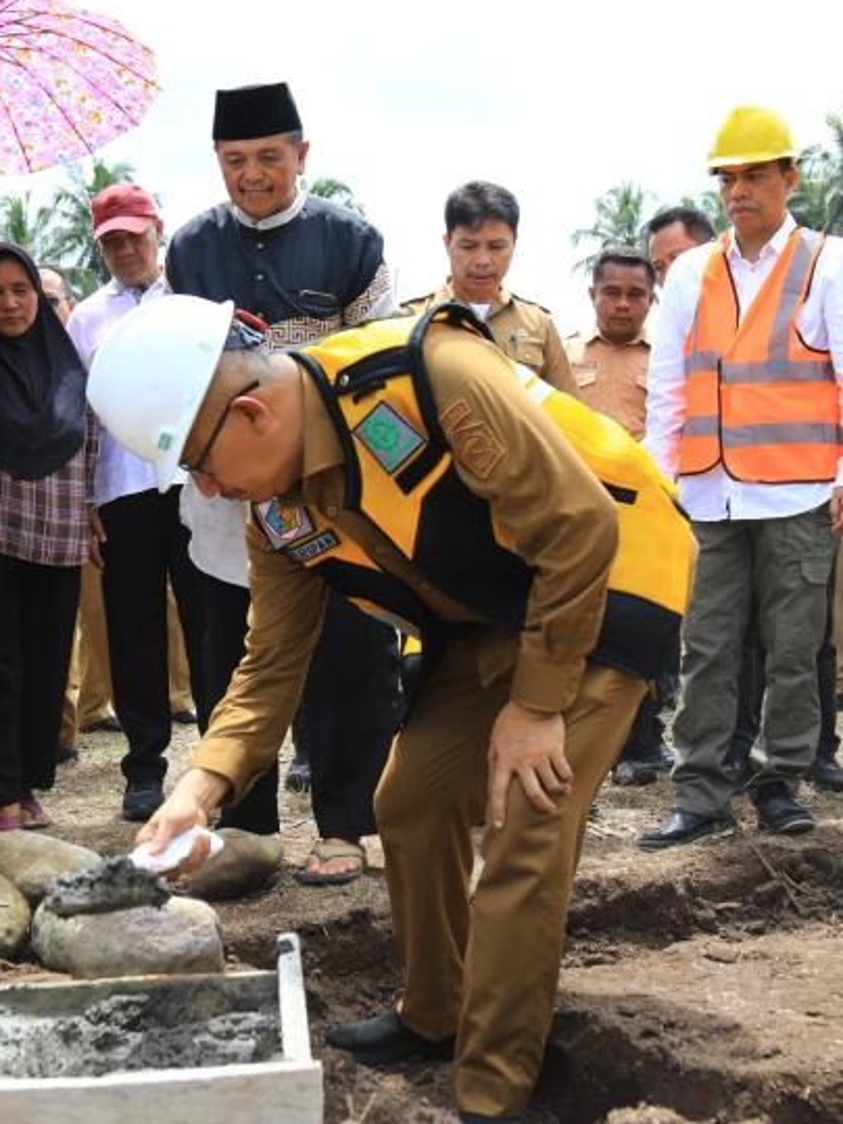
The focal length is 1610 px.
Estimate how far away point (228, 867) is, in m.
4.729
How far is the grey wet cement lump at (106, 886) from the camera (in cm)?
341.8
